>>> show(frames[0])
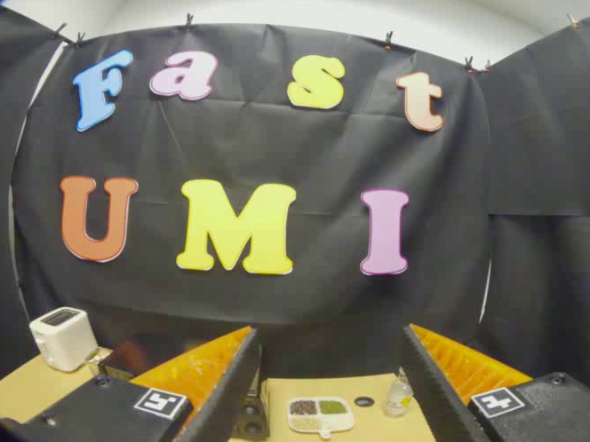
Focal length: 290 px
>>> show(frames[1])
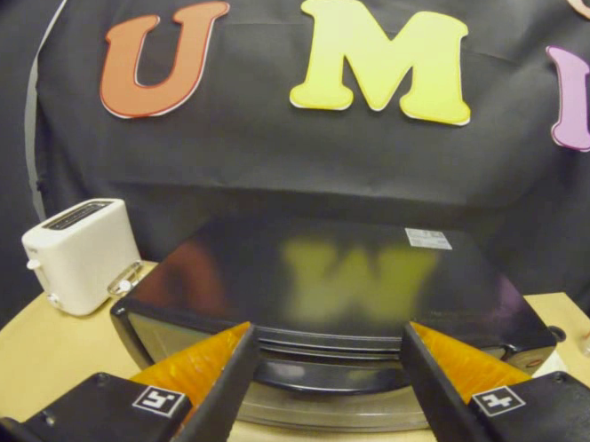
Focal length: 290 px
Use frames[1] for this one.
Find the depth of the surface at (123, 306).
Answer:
about 0.172 m
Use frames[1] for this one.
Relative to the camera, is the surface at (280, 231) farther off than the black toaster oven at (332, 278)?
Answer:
yep
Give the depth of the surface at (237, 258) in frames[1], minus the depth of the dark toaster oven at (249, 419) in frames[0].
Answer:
-0.144 m
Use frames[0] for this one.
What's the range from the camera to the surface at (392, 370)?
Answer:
about 0.847 m
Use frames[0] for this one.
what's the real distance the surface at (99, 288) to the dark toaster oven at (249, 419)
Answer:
about 0.696 m
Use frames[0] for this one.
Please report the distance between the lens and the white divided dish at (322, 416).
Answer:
about 0.537 m
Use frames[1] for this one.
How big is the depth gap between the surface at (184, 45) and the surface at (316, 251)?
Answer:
about 0.191 m
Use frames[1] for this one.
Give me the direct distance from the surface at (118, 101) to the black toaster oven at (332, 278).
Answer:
about 0.625 m
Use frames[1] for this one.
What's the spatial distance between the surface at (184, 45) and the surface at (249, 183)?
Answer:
about 0.381 m
